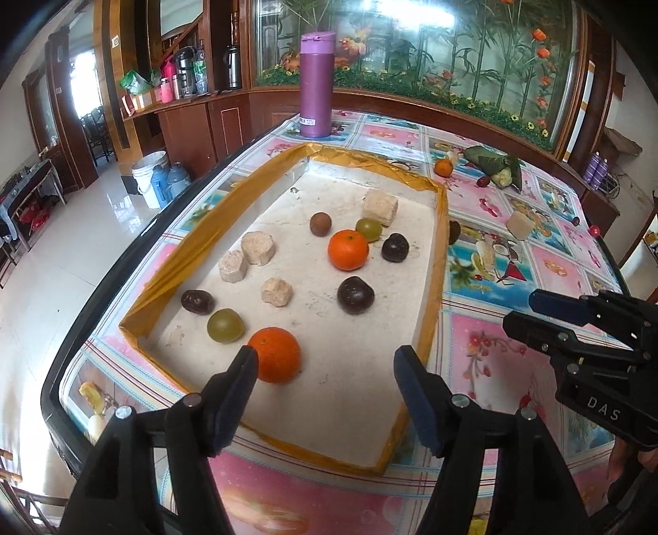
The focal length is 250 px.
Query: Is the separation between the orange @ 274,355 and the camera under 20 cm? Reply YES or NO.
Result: YES.
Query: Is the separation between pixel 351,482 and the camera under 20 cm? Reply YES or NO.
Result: YES.
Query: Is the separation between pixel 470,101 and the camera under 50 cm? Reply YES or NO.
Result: NO.
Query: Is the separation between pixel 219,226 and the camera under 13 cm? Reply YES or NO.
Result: NO.
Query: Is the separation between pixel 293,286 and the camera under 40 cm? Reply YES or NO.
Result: YES.
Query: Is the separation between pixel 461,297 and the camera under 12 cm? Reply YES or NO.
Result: NO.
